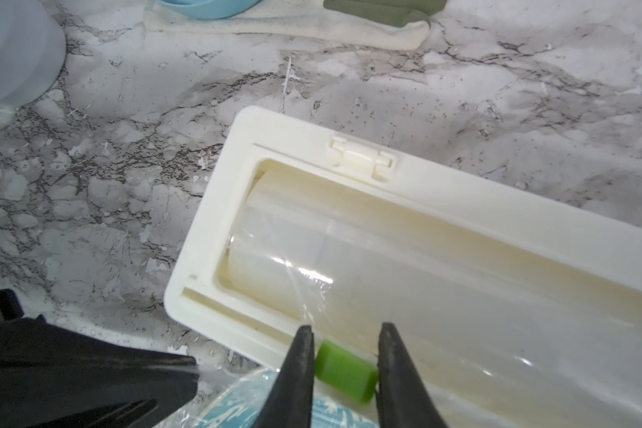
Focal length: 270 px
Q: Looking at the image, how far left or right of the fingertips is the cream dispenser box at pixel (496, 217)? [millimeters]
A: 59 millimeters right.
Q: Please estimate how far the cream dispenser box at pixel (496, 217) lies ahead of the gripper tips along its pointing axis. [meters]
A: About 0.03 meters.
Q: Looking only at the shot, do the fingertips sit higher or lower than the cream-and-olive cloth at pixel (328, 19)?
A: Lower.
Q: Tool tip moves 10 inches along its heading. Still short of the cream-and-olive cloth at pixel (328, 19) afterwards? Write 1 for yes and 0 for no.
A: 0
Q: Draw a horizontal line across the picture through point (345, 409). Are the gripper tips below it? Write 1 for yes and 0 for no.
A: 0.
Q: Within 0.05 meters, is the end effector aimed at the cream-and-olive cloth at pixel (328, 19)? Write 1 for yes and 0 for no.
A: 0
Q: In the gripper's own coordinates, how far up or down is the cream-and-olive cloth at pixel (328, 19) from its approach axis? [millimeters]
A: 102 millimeters up.
